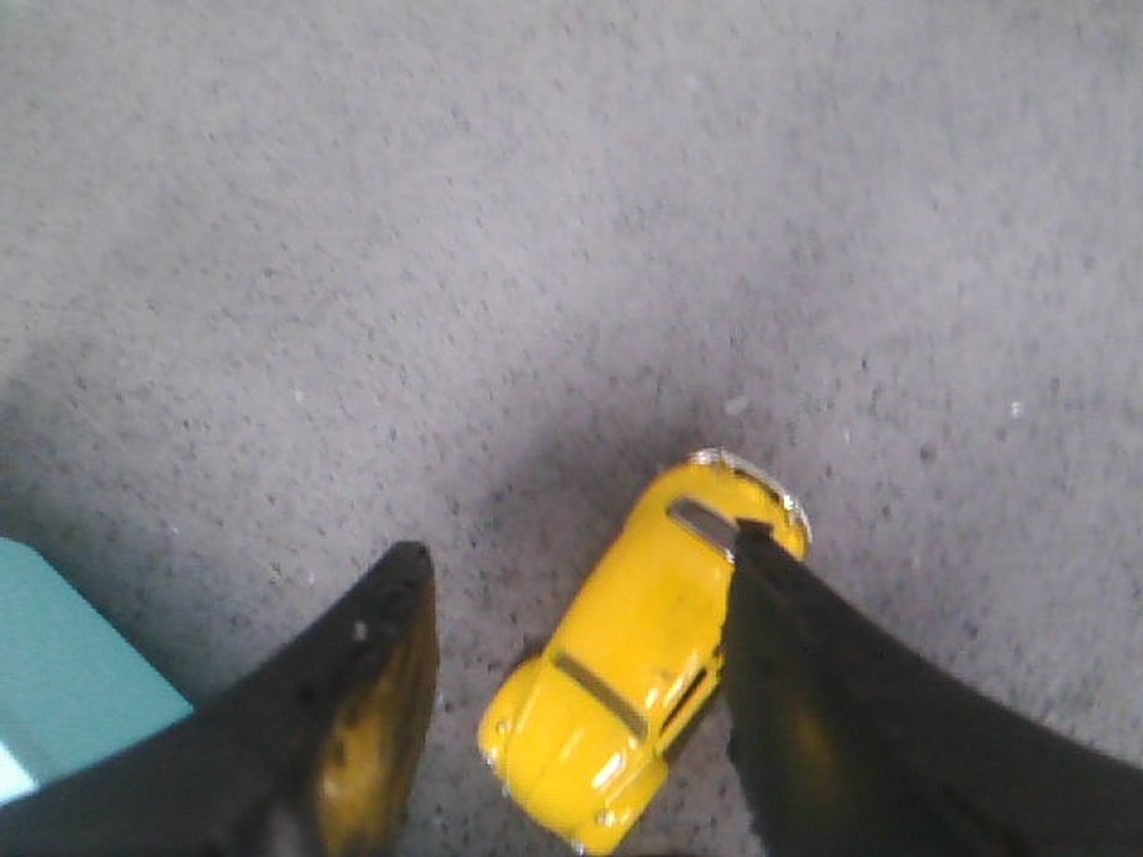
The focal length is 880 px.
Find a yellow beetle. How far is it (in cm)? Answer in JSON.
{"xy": [581, 727], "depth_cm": 21.7}
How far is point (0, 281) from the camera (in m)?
0.32
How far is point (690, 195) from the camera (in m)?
0.29
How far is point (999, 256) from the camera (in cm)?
26.4
